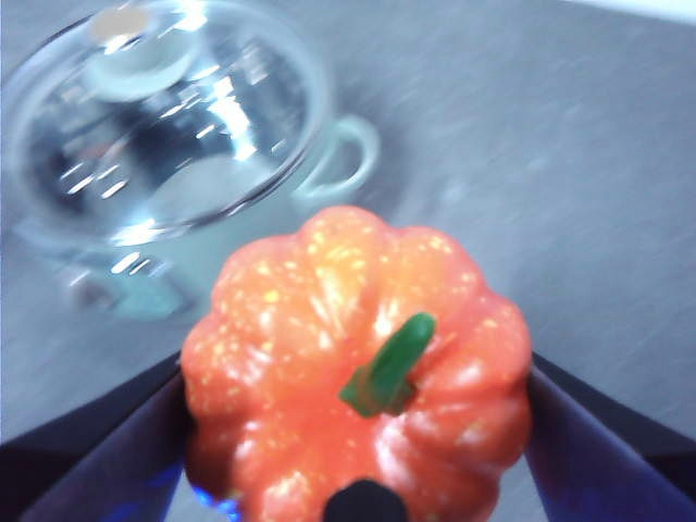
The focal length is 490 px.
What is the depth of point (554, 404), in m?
0.111
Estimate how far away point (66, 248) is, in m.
0.298
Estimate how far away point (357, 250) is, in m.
0.101
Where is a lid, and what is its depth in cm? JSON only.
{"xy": [160, 114], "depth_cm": 44.8}
